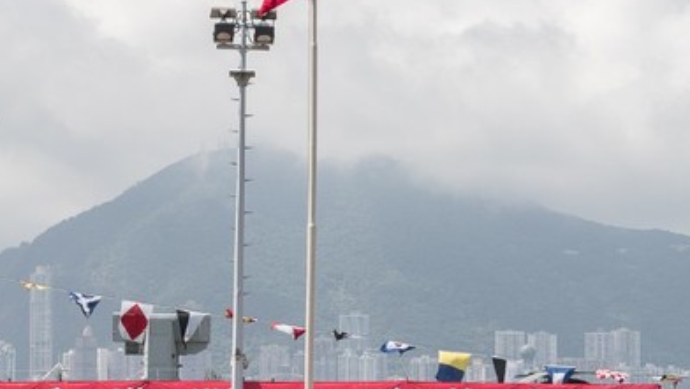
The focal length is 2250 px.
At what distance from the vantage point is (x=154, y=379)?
3581cm

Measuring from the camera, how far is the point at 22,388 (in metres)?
32.8

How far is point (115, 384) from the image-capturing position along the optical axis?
107 feet

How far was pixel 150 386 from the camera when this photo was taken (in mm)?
32718

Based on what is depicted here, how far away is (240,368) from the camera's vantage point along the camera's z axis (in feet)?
95.9

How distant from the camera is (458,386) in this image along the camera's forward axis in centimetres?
3278

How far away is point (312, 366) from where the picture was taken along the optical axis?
25.0 metres

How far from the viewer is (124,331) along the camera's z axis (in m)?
36.1

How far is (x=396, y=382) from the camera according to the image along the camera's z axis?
108 feet
